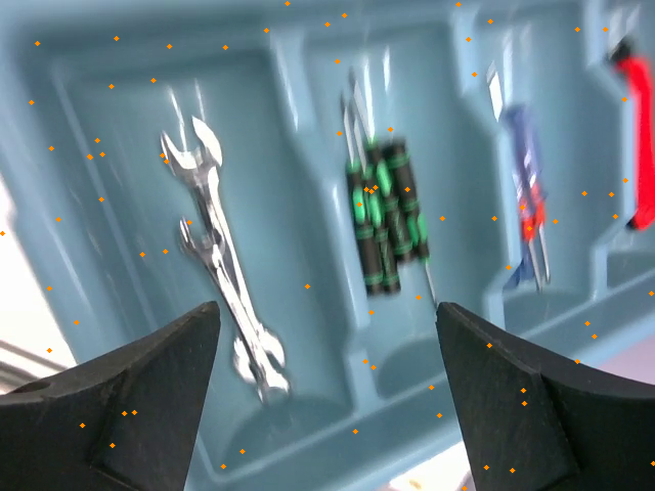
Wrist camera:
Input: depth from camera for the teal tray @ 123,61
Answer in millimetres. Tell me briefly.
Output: Around 192 mm.
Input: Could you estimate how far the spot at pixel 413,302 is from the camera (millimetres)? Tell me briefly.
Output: It's about 330 mm away.
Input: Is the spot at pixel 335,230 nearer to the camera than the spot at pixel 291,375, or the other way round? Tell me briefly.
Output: Should be the spot at pixel 335,230.
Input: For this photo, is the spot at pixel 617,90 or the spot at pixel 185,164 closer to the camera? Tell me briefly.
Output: Looks like the spot at pixel 185,164.
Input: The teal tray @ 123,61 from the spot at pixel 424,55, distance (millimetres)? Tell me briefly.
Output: That's roughly 187 mm.
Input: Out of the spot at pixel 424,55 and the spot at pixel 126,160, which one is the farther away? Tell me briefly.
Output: The spot at pixel 424,55, it's more distant.
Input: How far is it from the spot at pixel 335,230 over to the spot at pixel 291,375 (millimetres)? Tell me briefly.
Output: ~136 mm
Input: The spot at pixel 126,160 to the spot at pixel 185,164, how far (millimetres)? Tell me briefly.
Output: Around 34 mm.
